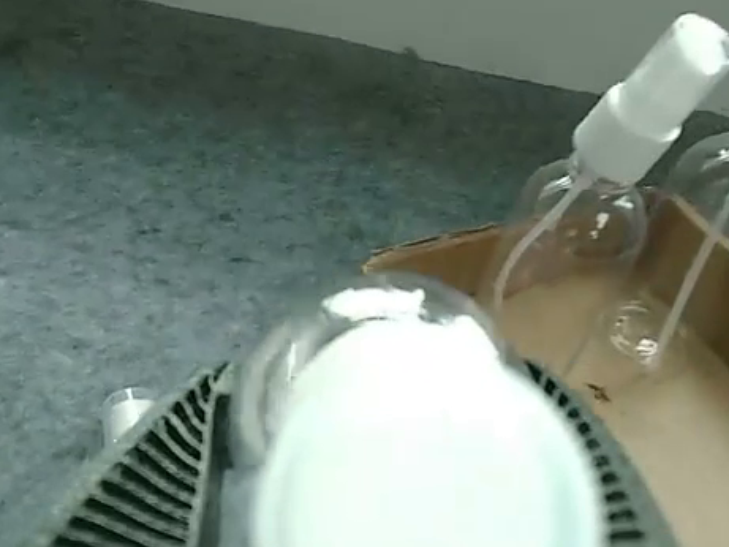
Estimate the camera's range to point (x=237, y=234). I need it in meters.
Approximately 0.320 meters
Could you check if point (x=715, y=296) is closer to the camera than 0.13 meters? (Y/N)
N
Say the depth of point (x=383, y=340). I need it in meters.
Approximately 0.098 meters
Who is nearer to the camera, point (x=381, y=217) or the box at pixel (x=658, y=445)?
The box at pixel (x=658, y=445)
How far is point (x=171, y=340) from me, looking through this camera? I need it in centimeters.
Approximately 27.4 centimeters
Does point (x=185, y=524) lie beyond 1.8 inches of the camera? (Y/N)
Y
